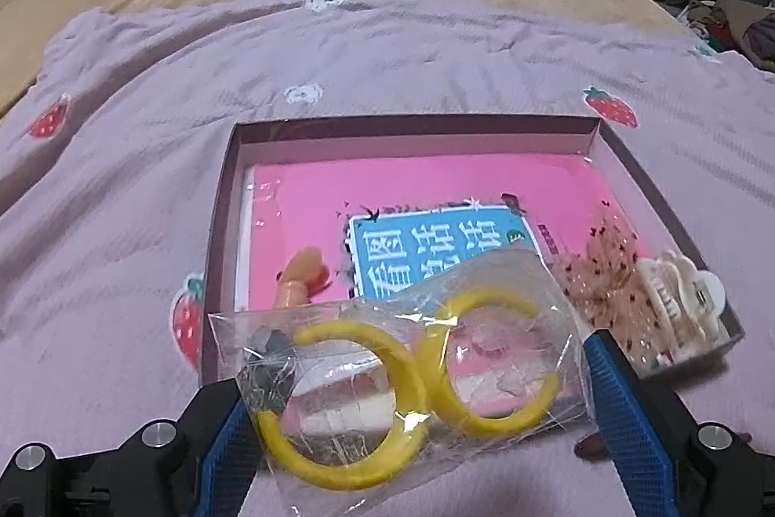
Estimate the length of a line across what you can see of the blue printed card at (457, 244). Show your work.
True size ≈ 12.4 cm
Edges: (352, 260), (531, 233)
Size in pixels = √((531 − 352)² + (260 − 233)²) = 181 px
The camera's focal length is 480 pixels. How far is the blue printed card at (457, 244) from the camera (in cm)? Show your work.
Distance = focal length × true size ÷ size in pixels = 480 × 12.4 ÷ 181 = 32.9 cm
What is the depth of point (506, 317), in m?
0.12
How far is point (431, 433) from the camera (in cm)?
9.8
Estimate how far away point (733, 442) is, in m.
0.07
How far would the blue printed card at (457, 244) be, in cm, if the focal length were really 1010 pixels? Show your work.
Distance = focal length × true size ÷ size in pixels = 1010 × 12.4 ÷ 181 = 69.2 cm
